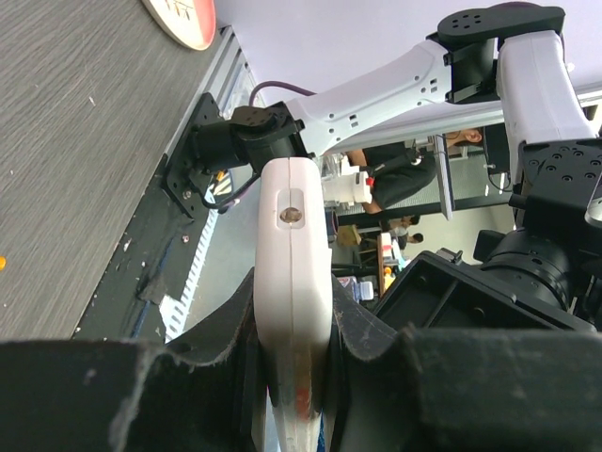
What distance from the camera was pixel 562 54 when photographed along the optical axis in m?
0.365

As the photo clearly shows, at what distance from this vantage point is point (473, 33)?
15.72 inches

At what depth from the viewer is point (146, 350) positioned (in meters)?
0.032

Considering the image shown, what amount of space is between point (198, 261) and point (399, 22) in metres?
0.535

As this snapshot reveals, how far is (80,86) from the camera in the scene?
32.7 centimetres

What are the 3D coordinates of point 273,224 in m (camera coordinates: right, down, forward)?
(-0.006, -0.001, 0.084)

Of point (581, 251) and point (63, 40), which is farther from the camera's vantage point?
point (63, 40)

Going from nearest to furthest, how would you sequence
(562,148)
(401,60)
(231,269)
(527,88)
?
1. (562,148)
2. (527,88)
3. (401,60)
4. (231,269)

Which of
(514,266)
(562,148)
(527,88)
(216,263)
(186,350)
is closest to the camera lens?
(186,350)

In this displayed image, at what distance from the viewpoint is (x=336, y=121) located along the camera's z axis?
0.430m

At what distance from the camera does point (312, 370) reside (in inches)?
3.26

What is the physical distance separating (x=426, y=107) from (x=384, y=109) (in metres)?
0.363

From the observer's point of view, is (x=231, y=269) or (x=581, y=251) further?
(x=231, y=269)

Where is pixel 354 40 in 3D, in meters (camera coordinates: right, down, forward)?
(0.097, -0.345, 0.678)

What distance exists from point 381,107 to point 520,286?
0.289m

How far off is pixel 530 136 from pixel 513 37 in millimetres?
159

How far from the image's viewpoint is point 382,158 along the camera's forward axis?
1.629 meters

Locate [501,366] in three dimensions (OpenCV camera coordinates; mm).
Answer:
(17, 12, 31)

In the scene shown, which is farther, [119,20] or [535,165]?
[119,20]

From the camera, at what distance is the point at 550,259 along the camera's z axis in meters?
0.232

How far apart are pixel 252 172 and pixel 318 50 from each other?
10.43 inches

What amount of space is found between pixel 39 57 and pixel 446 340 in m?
0.371

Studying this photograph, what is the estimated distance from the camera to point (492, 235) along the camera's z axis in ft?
0.949
